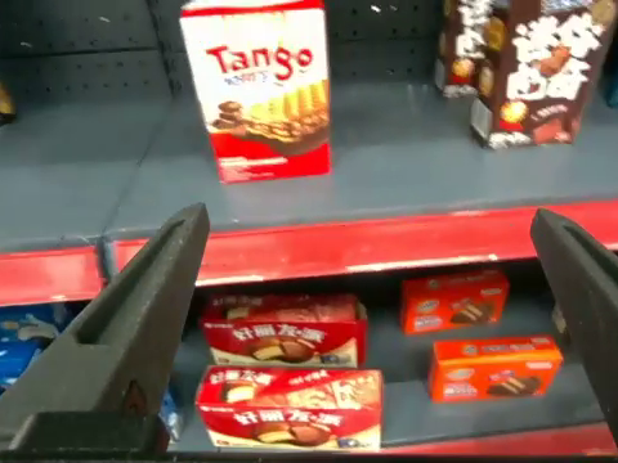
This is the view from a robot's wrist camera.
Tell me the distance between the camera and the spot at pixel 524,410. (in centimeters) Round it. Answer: 60 cm.
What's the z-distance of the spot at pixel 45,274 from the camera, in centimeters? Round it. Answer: 34 cm.
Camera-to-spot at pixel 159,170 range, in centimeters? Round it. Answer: 41 cm.
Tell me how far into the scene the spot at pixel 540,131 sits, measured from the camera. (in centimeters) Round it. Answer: 38 cm.
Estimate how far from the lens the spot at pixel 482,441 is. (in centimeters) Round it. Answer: 58 cm.
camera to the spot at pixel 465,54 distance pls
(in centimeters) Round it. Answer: 45 cm.
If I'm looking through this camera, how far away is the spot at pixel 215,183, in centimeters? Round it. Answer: 38 cm.
